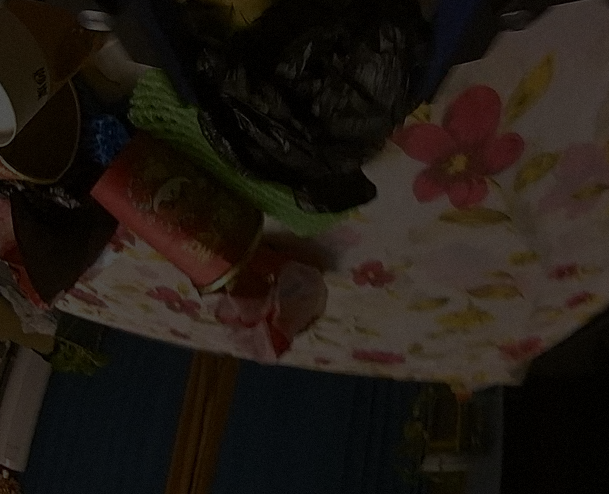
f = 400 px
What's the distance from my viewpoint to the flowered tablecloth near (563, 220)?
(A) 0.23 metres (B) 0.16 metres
A

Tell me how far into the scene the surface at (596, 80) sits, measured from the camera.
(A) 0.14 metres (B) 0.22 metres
A

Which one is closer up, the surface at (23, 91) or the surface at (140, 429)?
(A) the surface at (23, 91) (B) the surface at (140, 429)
A

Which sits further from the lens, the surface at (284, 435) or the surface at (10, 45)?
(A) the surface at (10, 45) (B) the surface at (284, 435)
B

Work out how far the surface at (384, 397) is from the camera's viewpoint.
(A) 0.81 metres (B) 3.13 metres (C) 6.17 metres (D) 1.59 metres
B

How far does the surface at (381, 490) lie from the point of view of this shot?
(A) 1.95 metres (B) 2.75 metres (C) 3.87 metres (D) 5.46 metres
B

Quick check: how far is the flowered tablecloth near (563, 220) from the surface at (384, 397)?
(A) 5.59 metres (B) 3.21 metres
B

